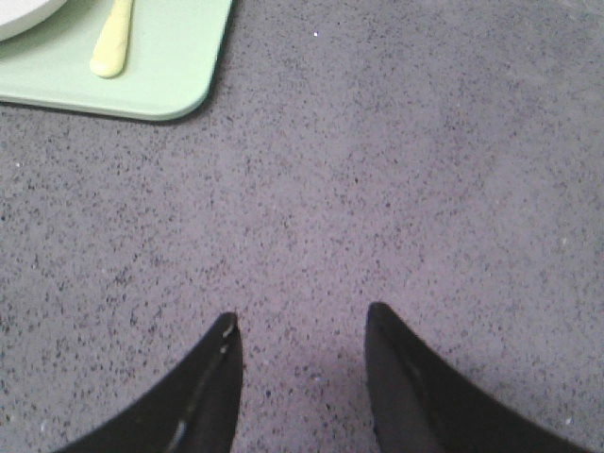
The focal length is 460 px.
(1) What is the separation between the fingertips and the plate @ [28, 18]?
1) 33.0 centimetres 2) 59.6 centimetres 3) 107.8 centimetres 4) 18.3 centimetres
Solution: 1) 33.0 centimetres
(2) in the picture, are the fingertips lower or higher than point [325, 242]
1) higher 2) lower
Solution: 2) lower
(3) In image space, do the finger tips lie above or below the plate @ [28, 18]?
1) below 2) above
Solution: 1) below
